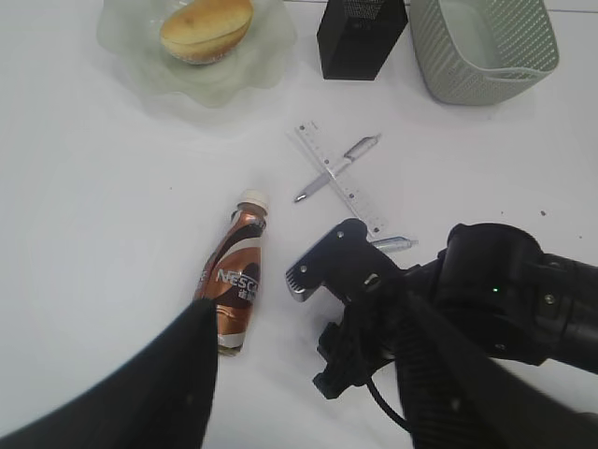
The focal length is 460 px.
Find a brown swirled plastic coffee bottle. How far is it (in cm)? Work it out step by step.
Pixel: (229, 282)
Edge pixels: (207, 263), (259, 277)
Apparent size = sqrt((259 - 207)^2 + (277 - 263)^2) = 54 px
Physical size ≈ 5.2 cm
Distance = focal length * physical size / apparent size = 460 * 5.2 / 54 = 44.3 cm
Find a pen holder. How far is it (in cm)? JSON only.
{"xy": [360, 32], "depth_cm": 52.2}
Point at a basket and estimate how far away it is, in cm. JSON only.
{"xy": [482, 50], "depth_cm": 67.5}
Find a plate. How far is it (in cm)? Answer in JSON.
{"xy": [129, 25], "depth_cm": 52.9}
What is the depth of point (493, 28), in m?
0.679
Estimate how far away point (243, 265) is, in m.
0.438
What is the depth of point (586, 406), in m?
0.526
